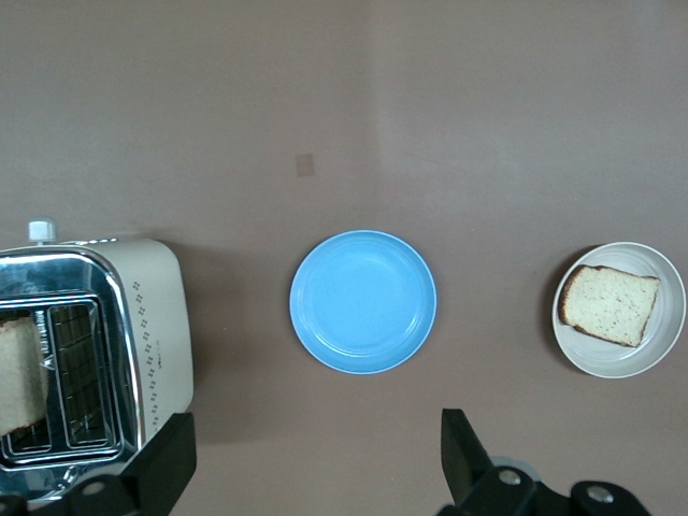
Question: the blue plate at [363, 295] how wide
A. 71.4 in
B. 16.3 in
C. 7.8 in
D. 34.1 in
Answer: C.

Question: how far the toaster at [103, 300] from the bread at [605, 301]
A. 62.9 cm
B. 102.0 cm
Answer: A.

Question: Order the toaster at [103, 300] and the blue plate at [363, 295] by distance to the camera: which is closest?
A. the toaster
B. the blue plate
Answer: A.

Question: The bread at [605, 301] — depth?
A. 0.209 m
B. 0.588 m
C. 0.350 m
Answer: B.

